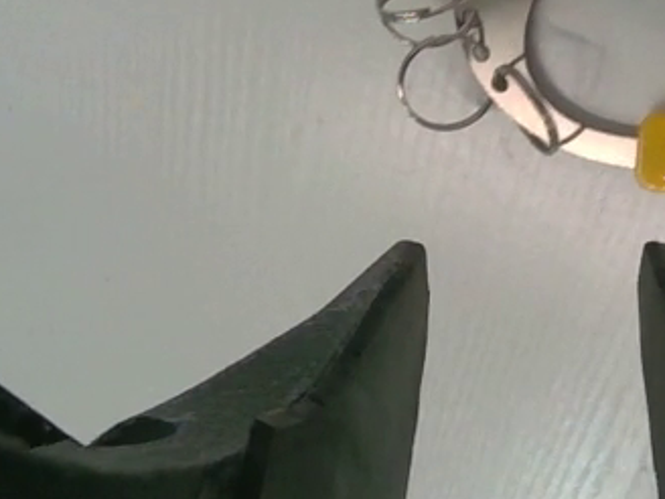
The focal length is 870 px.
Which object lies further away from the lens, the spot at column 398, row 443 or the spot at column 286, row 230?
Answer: spot at column 286, row 230
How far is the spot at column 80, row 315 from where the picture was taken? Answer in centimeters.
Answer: 34.6
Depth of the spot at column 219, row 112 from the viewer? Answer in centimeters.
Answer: 25.6
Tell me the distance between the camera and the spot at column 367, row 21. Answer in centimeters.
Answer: 21.1
